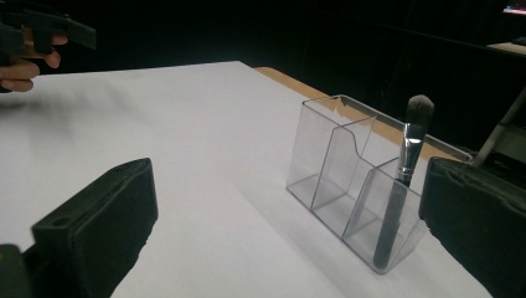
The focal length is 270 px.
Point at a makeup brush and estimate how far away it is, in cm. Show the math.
Pixel: (421, 107)
Endpoints: (385, 267), (423, 96)
Size in the image = √((423 − 385)² + (267 − 96)²) = 175 px
Physical size ≈ 13.9 cm
Distance from the camera = focal length × physical size / size in the image = 270 × 13.9 / 175 = 21.4 cm
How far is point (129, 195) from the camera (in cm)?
7.1
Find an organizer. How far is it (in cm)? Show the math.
Pixel: (343, 183)
Endpoints: (327, 227), (393, 119)
Size in the image = √((393 − 327)² + (227 − 119)²) = 127 px
Physical size ≈ 11.5 cm
Distance from the camera = focal length × physical size / size in the image = 270 × 11.5 / 127 = 24.4 cm
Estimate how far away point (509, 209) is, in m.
0.061
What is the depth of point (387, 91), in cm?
155.0
